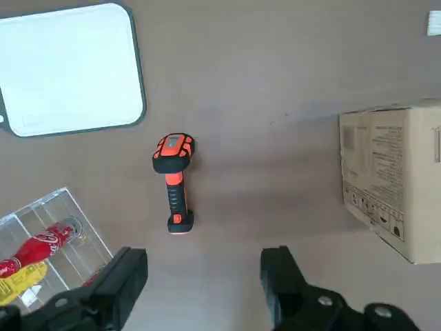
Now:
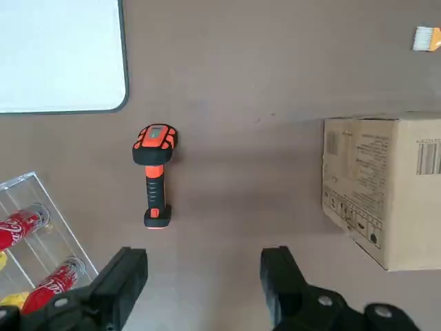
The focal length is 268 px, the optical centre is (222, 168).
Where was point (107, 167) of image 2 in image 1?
[131, 178]
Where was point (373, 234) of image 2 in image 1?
[395, 227]
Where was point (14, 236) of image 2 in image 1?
[51, 247]
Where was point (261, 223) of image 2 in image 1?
[283, 223]
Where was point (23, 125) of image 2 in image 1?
[54, 145]
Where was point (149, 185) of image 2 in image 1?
[170, 192]
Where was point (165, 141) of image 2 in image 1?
[182, 149]
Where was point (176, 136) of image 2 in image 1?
[193, 143]
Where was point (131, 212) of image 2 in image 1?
[155, 220]
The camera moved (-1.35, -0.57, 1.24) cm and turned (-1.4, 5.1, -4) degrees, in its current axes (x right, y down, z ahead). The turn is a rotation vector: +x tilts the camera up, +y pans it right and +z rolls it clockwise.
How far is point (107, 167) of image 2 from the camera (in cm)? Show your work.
In image 1: (131, 178)
Lens distortion: small
Without the rotation = (131, 178) rotated by (1.4, -5.1, 4) degrees = (103, 164)
Parallax in x = 103 − 107 = -4 px, too small to triangulate
Depth ≈ 55.7 cm
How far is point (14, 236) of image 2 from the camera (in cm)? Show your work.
In image 1: (51, 247)
Lens distortion: small
Without the rotation = (51, 247) rotated by (1.4, -5.1, 4) degrees = (11, 231)
Parallax in y = 231 − 236 = -5 px, too small to triangulate
Depth ≈ 47.8 cm
